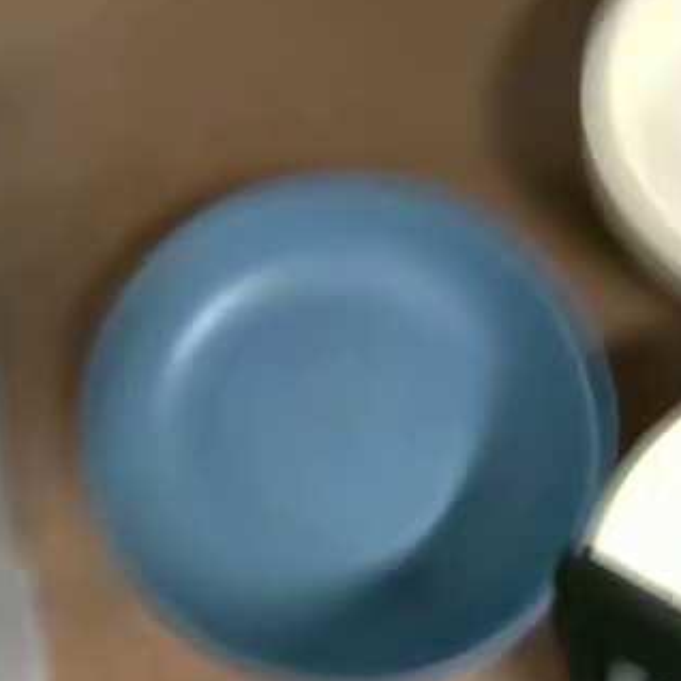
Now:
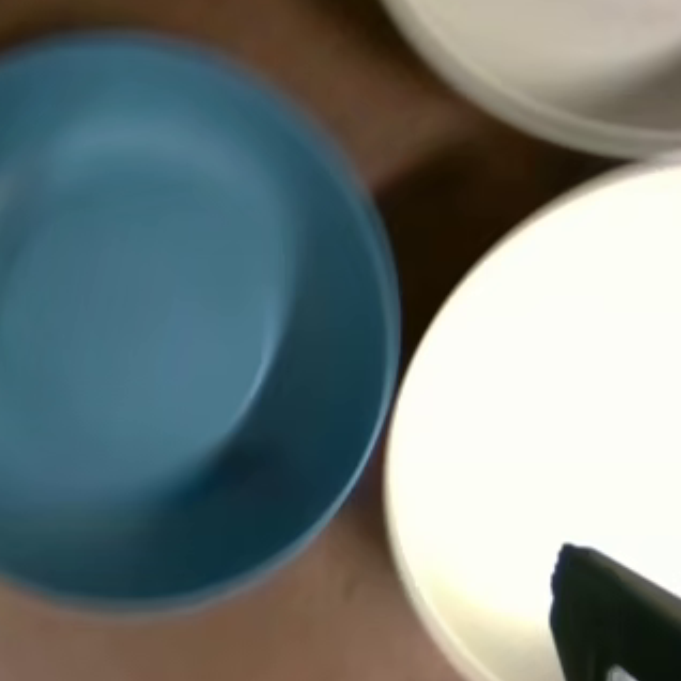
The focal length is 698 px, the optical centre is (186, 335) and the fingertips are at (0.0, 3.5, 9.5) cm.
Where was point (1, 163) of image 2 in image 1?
[246, 273]
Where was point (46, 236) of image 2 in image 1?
[267, 341]
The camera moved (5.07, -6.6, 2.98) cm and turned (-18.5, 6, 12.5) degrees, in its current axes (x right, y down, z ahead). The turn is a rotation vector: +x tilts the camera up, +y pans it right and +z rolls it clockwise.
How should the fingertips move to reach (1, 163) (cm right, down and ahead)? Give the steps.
In image 1: (246, 273)
Lens distortion: small
With the camera's turn undone = (246, 273) rotated by (18.5, -6, -12.5) degrees = (132, 28)
Shift in y = 28 - 163 = -135 px
Pixels from centre = 28 - 335 = -307 px
Depth = (focal length * move down - pixels from centre * move ahead) / shift = (698 * (-6.6) - (-307) * 2.98) / (-135) = (-4606.8 - (-914.86)) / (-135) = -3691.94 / (-135) = 27.3 cm
Right of the camera = (x - centre x) * depth / focal length = (1 - 186) * 27.3 / 698 = -7.2 cm
Down from the camera = (y - centre y) * depth / focal length = (163 - 335) * 27.3 / 698 = -6.7 cm
Offset = (right, down, depth) - fingertips = (-7.2, -6.7, 27.3) - (0.0, 3.5, 9.5) = (-7.2, -10.2, 17.8) cm
Is that point where the fingertips would close? no
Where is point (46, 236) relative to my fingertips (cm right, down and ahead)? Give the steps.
In image 1: (267, 341)
Lens distortion: small
With the camera's turn undone = (267, 341) rotated by (18.5, -6, -12.5) degrees = (170, 100)
Shift in y = 100 - 236 = -136 px
Pixels from centre = 100 - 335 = -235 px
Depth = (focal length * move down - pixels from centre * move ahead) / shift = (698 * (-6.6) - (-235) * 2.98) / (-136) = (-4606.8 - (-700.3)) / (-136) = -3906.5 / (-136) = 28.7 cm
Right of the camera = (x - centre x) * depth / focal length = (46 - 186) * 28.7 / 698 = -5.8 cm
Down from the camera = (y - centre y) * depth / focal length = (236 - 335) * 28.7 / 698 = -4.1 cm
Offset = (right, down, depth) - fingertips = (-5.8, -4.1, 28.7) - (0.0, 3.5, 9.5) = (-5.8, -7.6, 19.2) cm
Is that point where the fingertips would close? no
